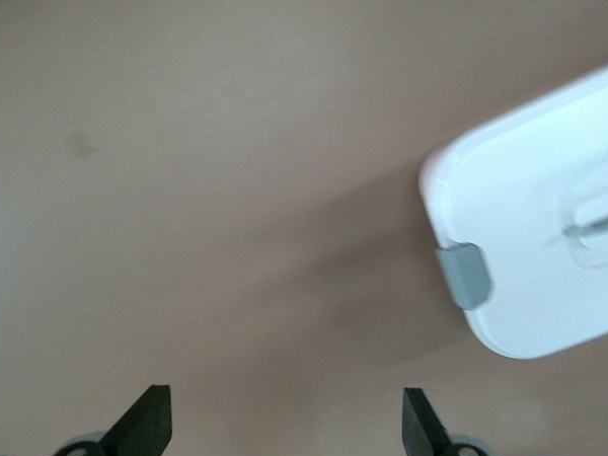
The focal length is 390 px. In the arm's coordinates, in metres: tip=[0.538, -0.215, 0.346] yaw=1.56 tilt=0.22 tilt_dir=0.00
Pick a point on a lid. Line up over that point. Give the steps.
Lid: pixel (529, 195)
Going straight down, the gripper lands at: (303, 214)
Error right in the image ≈ 0.203 m
Error up in the image ≈ 0.046 m
Image right, in the arm's axes = (cos(yaw), sin(yaw)) = (cos(1.56), sin(1.56)) = (0.011, 1.000)
Image up, in the arm's axes = (-sin(yaw), cos(yaw)) = (-1.000, 0.011)
Move = error right × image right + error up × image up = 0.203 × (0.011, 1.000) + 0.046 × (-1.000, 0.011) = (-0.044, 0.204) m
Goal = tip + move = (0.538, -0.215) + (-0.044, 0.204) = (0.494, -0.011) m
Length of the move = √((-0.044)² + 0.204²) = 0.209 m
Lined up before the move (within 0.02 m)? 0.209 ≥ 0.02, so no
